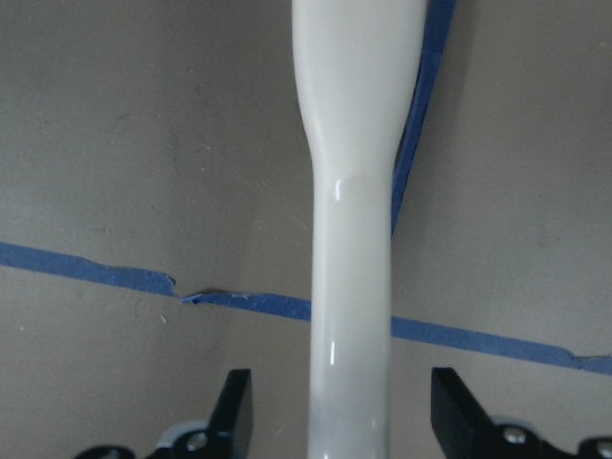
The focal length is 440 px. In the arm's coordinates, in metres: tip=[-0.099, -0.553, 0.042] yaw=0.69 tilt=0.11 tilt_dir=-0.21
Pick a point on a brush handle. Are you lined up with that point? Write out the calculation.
Brush handle: at (356, 47)
Where the gripper would land: (341, 392)
Error right in the picture: about 0.001 m
Error up in the picture: about 0.114 m
Picture right, in the arm's axes = (cos(yaw), sin(yaw)) = (cos(0.69), sin(0.69)) = (0.771, 0.637)
Picture up, in the arm's axes = (-sin(yaw), cos(yaw)) = (-0.637, 0.771)
Move = error right * picture right + error up * picture up = 0.001 * (0.771, 0.637) + 0.114 * (-0.637, 0.771) = (-0.072, 0.089) m
New position = tip + move = (-0.099, -0.553) + (-0.072, 0.089) = (-0.171, -0.464) m
Distance to move = sqrt((-0.072)^2 + 0.089^2) = 0.114 m
Lined up (within 0.02 m)? 0.114 >= 0.02, so no
